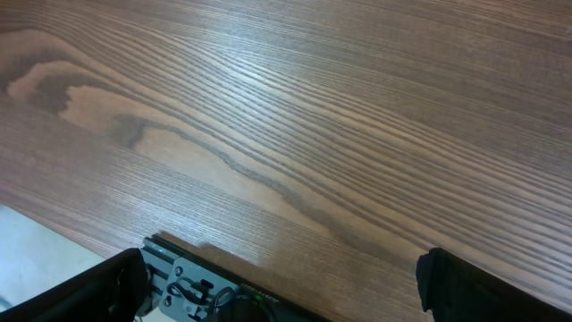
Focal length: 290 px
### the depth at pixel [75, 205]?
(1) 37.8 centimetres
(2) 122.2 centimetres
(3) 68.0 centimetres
(1) 37.8 centimetres

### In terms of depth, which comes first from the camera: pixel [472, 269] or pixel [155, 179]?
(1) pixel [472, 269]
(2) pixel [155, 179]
(1) pixel [472, 269]

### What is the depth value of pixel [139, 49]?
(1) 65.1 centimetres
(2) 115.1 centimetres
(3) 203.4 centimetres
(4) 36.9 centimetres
(4) 36.9 centimetres

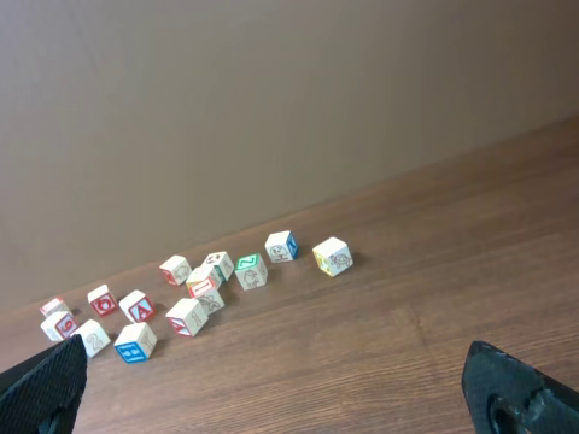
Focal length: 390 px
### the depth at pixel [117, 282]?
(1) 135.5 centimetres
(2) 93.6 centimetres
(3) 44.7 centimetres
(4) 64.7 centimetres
(4) 64.7 centimetres

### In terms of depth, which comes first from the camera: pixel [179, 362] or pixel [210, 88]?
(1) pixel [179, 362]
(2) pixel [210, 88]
(1) pixel [179, 362]

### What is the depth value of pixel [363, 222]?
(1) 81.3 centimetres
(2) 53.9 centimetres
(2) 53.9 centimetres

